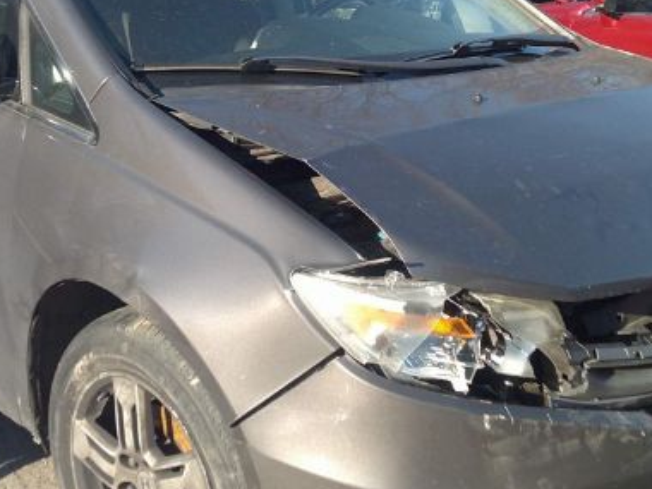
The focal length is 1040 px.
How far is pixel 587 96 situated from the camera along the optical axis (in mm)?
2832

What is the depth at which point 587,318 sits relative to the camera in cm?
217

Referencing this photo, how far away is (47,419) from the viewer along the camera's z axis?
2.83 m

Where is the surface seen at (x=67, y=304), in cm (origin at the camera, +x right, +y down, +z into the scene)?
(-65, 15, 262)

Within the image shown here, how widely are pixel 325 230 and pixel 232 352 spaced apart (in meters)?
0.31

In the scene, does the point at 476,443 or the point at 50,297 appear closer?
the point at 476,443

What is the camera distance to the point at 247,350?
209cm

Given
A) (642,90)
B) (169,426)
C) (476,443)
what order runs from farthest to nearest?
1. (642,90)
2. (169,426)
3. (476,443)

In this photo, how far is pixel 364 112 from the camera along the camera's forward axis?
2.54m

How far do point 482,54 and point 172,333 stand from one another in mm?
1452

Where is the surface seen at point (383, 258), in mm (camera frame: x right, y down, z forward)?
(115, 26, 2106)

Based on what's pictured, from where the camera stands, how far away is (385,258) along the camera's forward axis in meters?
2.11

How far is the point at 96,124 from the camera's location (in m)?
2.50

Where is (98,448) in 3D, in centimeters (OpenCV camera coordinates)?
(-56, 50, 257)

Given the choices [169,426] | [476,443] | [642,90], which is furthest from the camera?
[642,90]

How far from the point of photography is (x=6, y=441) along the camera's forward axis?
3.45 m

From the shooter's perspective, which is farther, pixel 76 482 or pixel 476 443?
pixel 76 482

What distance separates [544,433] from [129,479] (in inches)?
40.5

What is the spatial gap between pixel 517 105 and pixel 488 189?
527 millimetres

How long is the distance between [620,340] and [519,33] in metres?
1.56

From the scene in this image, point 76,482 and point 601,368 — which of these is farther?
point 76,482

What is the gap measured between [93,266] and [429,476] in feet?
3.06

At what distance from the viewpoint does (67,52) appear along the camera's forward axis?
103 inches
